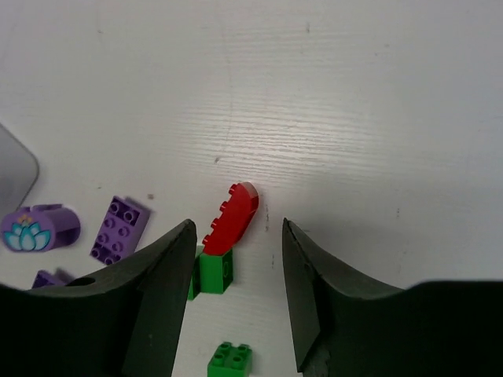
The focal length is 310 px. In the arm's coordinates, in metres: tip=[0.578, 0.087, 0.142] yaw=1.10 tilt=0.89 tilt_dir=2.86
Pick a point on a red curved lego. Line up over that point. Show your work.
Red curved lego: pixel (229, 227)
Going straight down, the gripper lands at: (274, 210)
Offset right in the image ≈ -0.032 m
Offset up in the image ≈ -0.013 m
Image right, in the arm's axes = (cos(yaw), sin(yaw)) = (cos(1.10), sin(1.10)) = (0.454, 0.891)
Image up, in the arm's axes = (-sin(yaw), cos(yaw)) = (-0.891, 0.454)
Move = offset right × image right + offset up × image up = -0.032 × (0.454, 0.891) + (-0.013) × (-0.891, 0.454) = (-0.003, -0.034) m
New position = tip + move = (0.578, 0.087) + (-0.003, -0.034) = (0.575, 0.053) m
Length of the move = √((-0.003)² + (-0.034)²) = 0.034 m
Lined up to begin with (within 0.02 m)? 0.034 ≥ 0.02, so no
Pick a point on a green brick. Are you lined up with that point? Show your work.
Green brick: pixel (231, 361)
Going straight down, the gripper lands at: (274, 210)
Offset right in the image ≈ -0.033 m
Offset up in the image ≈ -0.129 m
Image right, in the arm's axes = (cos(yaw), sin(yaw)) = (cos(1.10), sin(1.10)) = (0.454, 0.891)
Image up, in the arm's axes = (-sin(yaw), cos(yaw)) = (-0.891, 0.454)
Move = offset right × image right + offset up × image up = -0.033 × (0.454, 0.891) + (-0.129) × (-0.891, 0.454) = (0.100, -0.088) m
New position = tip + move = (0.578, 0.087) + (0.100, -0.088) = (0.678, -0.001) m
Length of the move = √(0.100² + (-0.088)²) = 0.133 m
Lined up (within 0.02 m)? 0.133 ≥ 0.02, so no
